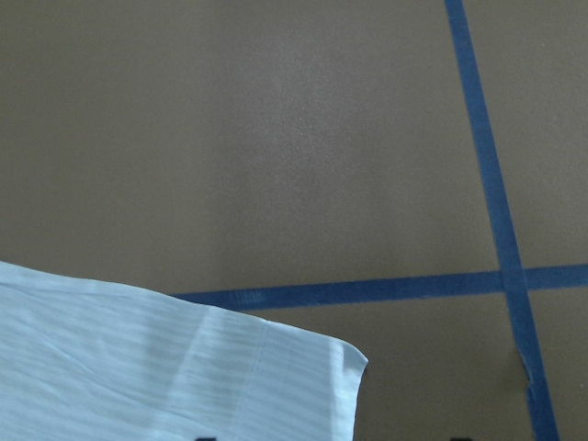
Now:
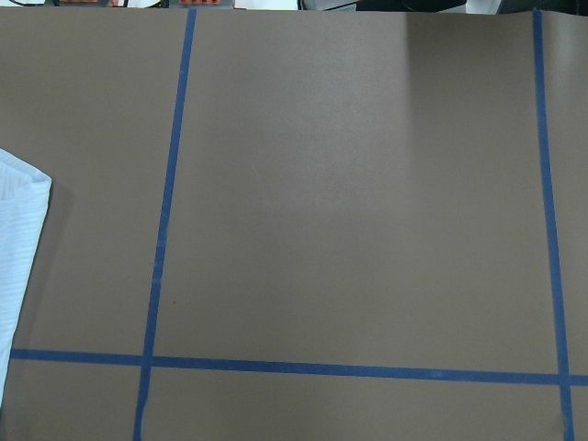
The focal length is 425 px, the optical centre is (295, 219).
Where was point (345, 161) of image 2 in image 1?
out of view
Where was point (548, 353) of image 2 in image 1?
[475, 234]
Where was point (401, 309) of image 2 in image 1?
[187, 187]
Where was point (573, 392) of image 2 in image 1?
[534, 304]
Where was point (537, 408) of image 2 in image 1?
[464, 345]
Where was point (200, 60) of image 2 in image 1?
out of view
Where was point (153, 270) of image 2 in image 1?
out of view
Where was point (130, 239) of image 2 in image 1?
out of view
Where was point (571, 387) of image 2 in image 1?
[529, 293]
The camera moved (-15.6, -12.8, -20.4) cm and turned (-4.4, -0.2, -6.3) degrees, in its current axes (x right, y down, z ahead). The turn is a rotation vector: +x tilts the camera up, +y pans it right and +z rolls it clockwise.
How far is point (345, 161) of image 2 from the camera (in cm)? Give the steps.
Match in image 1: out of view, so can't triangulate
Depth: about 45.7 cm
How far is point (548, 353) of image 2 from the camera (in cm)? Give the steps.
Match in image 1: (475, 234)
Lens distortion: small
Without the rotation = (475, 234) rotated by (4.4, 0.2, 6.3) degrees = (476, 221)
Shift in y = 221 - 353 = -132 px
Pixels from centre = 221 - 219 = 2 px
Depth = (focal length * move down - pixels from centre * move ahead) / shift = (425 * (-12.8) - 2 * (-20.4)) / (-132) = (-5440 - (-40.8)) / (-132) = -5399.2 / (-132) = 40.9 cm
